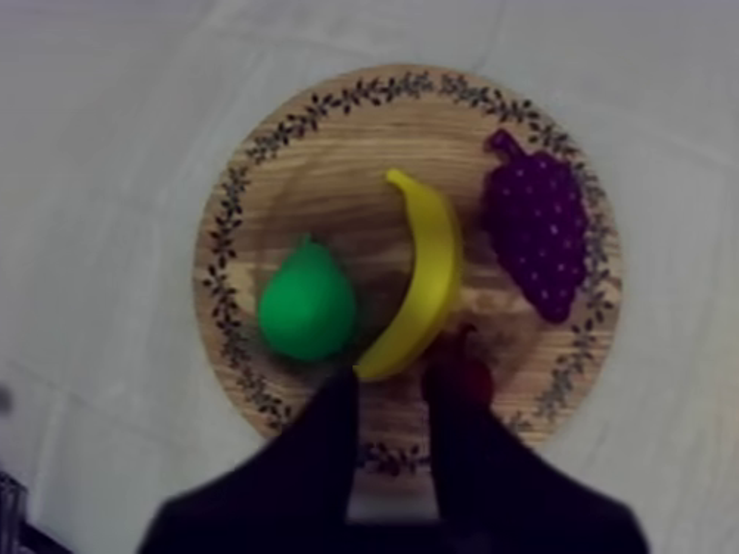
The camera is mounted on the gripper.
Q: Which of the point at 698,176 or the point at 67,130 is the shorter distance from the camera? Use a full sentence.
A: From the camera's viewpoint, the closer of the point at 698,176 and the point at 67,130 is the point at 698,176.
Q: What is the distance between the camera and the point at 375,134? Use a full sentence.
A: The photo places the point at 375,134 at a depth of 41.0 cm.
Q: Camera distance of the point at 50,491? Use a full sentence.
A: Relative to the camera, the point at 50,491 sits at a depth of 42.1 cm.
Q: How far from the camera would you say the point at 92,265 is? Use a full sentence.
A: In this image, the depth of the point at 92,265 is roughly 43.2 cm.
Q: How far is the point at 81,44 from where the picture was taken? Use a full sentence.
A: The photo places the point at 81,44 at a depth of 45.6 cm.
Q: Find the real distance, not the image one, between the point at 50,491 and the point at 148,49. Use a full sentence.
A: A straight line from the point at 50,491 to the point at 148,49 would be 39.3 cm long.
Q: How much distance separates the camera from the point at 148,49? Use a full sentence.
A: The point at 148,49 has a depth from the camera of 44.6 cm.
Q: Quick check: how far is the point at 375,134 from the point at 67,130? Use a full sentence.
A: The distance separating the point at 375,134 and the point at 67,130 is roughly 27.9 cm.
